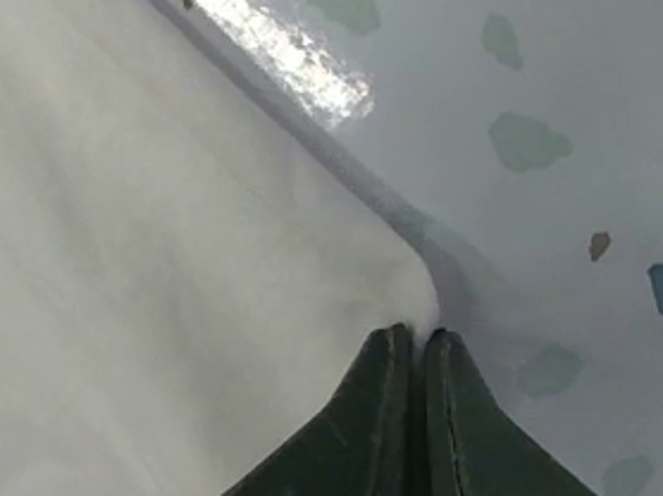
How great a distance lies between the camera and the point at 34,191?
159 millimetres

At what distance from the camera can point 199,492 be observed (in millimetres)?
182

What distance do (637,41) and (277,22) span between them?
52 mm

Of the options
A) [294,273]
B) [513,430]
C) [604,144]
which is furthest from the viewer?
[294,273]

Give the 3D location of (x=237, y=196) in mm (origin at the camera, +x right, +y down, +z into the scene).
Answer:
(-15, -8, 153)

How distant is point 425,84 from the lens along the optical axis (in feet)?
0.453

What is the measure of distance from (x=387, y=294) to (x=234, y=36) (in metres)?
0.048

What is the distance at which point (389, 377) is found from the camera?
0.392 feet

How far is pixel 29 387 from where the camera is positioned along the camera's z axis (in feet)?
0.588

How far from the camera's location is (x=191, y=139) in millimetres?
150

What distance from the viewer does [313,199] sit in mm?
150

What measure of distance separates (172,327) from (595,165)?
7.7 centimetres

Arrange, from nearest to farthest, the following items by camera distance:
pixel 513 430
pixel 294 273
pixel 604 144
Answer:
pixel 513 430 < pixel 604 144 < pixel 294 273

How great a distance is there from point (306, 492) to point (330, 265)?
0.073m

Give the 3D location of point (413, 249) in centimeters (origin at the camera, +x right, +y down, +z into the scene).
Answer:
(1.3, 0.0, 15.1)

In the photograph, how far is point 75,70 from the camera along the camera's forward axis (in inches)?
5.84

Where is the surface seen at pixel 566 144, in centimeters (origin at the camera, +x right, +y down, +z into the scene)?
(3.5, -1.5, 13.8)

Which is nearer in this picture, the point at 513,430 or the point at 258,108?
the point at 513,430

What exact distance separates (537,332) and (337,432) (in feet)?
0.206

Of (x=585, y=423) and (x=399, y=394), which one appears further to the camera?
(x=585, y=423)

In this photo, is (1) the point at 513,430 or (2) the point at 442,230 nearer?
(1) the point at 513,430

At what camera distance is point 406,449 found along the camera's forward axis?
105 millimetres
